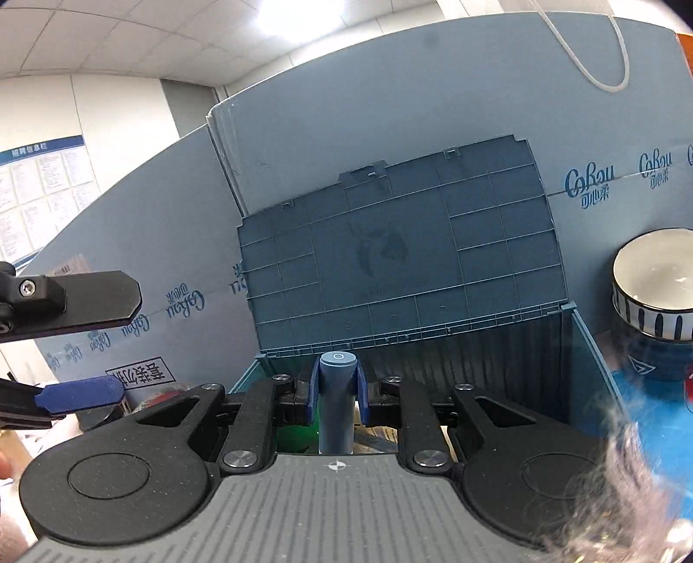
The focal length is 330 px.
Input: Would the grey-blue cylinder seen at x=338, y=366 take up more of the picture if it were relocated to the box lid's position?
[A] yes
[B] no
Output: B
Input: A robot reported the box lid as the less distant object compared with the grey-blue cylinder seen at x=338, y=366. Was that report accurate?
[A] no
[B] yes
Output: A
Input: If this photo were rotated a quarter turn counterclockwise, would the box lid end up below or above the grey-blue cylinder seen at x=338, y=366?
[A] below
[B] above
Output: B
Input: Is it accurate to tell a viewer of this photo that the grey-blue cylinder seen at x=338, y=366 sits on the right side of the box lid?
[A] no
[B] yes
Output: A
